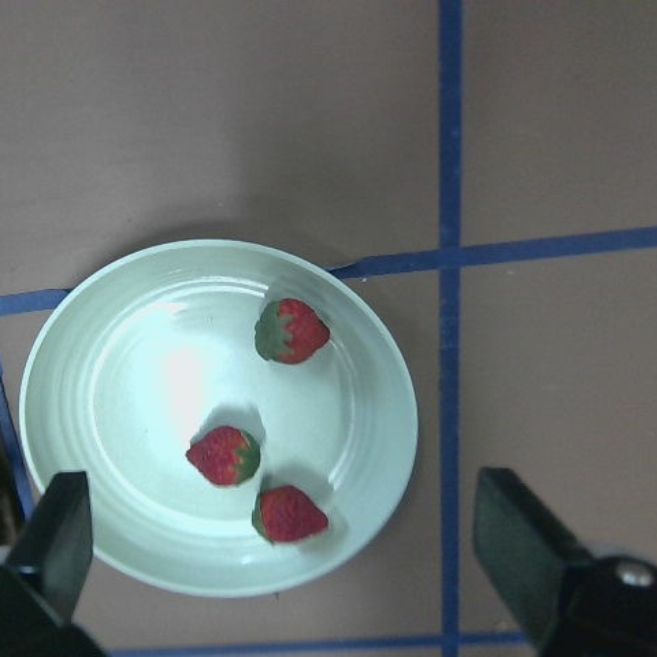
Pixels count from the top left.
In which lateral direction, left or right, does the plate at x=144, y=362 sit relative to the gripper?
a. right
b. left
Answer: b
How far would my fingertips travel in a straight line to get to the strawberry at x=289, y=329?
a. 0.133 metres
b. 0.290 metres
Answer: a
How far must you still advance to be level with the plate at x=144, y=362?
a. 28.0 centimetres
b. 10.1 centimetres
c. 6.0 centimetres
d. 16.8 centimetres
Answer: d
